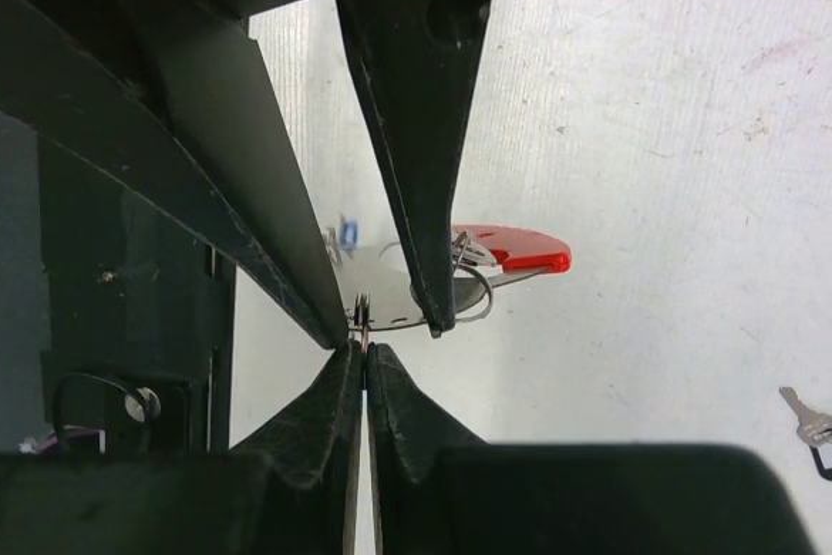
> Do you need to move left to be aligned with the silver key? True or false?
False
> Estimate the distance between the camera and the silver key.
40.7 centimeters
